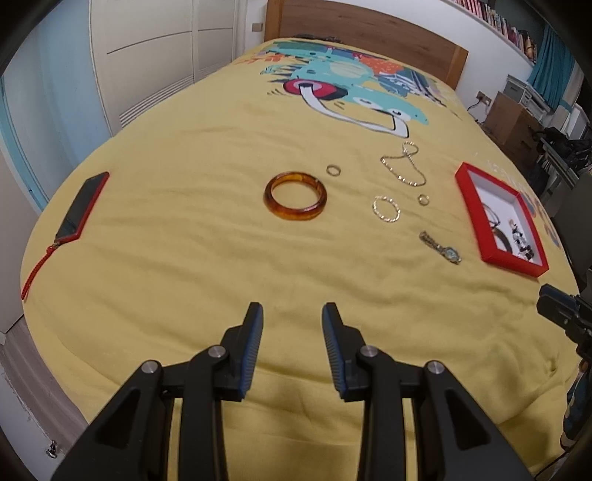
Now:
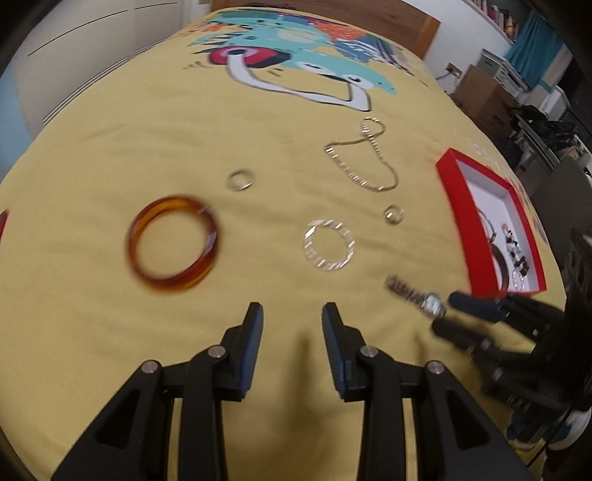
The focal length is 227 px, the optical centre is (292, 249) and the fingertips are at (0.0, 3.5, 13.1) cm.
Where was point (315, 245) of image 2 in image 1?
[377, 208]
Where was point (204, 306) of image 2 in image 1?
[319, 229]
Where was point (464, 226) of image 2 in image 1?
[473, 213]
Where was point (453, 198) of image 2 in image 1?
[465, 195]
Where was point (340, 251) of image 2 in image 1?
[392, 213]
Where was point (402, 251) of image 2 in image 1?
[429, 220]
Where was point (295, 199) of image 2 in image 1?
[365, 184]
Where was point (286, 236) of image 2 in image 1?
[362, 201]
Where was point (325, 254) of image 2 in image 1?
[383, 213]
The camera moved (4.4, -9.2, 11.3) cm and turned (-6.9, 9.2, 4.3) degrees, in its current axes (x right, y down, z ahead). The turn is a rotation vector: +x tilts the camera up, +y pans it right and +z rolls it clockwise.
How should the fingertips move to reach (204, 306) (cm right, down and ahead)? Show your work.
Same point in image 1: (319, 229)
Lens distortion: small
Corrected for the turn = (319, 229) rotated by (6.9, -9.2, -4.3) degrees = (280, 201)
Parallax in y = 201 - 306 = -105 px
Pixels from centre = 201 - 249 = -48 px
Depth = (focal length · move down - pixels from centre · move ahead) / parallax = (227 · (-9.2) - (-48) · 11.3) / (-105) = (-2088.4 - (-542.4)) / (-105) = -1546 / (-105) = 14.7 cm
Right of the camera ≈ -6.2 cm
Down from the camera ≈ 4.0 cm
From the fingertips = (right, down, depth) - fingertips = (-6.2, 4.0, 14.7) - (0.0, 3.5, 13.1) = (-6.2, 0.5, 1.6) cm
Between the fingers? no
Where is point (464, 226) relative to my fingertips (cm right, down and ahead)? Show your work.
Same point in image 1: (473, 213)
Lens distortion: too large to triangulate
Estimated depth ≈ 21.1 cm
Right of the camera ≈ 20.3 cm
Down from the camera ≈ -2.7 cm
From the fingertips = (right, down, depth) - fingertips = (20.3, -2.7, 21.1) - (0.0, 3.5, 13.1) = (20.3, -6.2, 8.0) cm
Between the fingers? no
